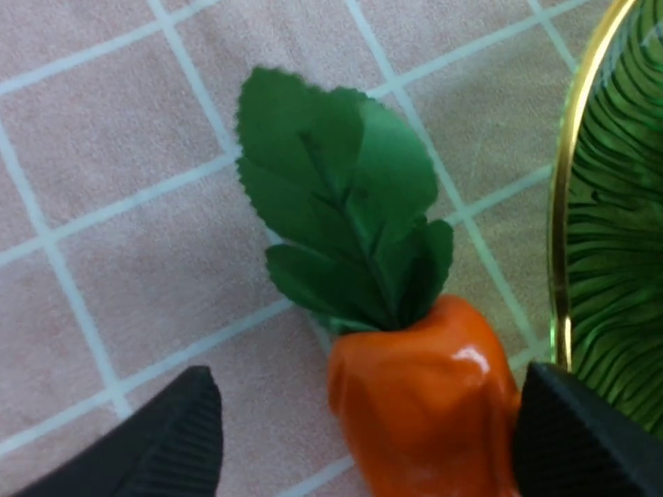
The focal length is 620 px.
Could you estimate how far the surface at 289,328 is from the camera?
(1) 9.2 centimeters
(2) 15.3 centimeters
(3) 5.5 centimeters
(2)
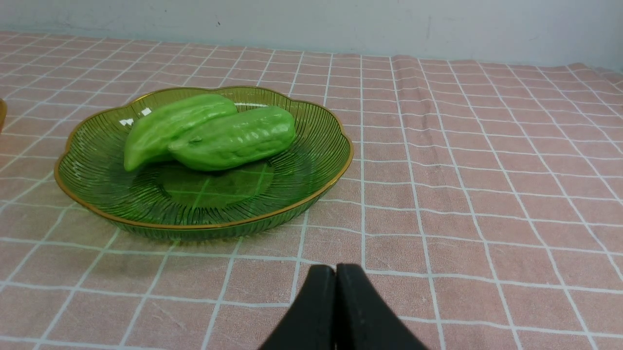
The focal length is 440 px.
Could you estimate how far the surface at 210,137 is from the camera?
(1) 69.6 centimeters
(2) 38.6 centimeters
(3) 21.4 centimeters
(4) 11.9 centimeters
(2)
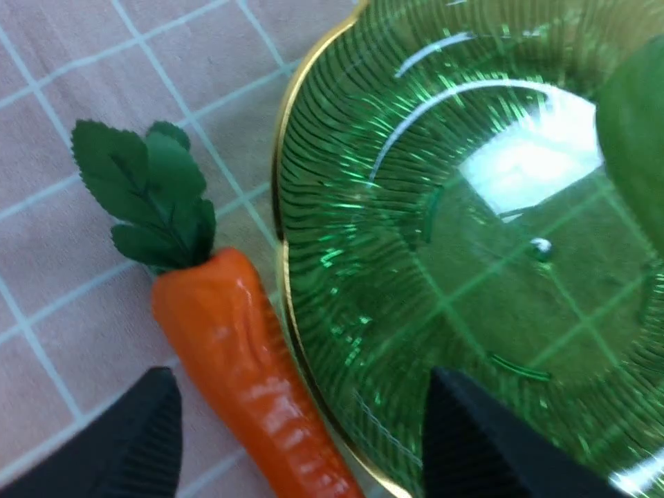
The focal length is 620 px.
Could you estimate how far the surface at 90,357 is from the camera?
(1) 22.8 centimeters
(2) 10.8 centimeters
(1)
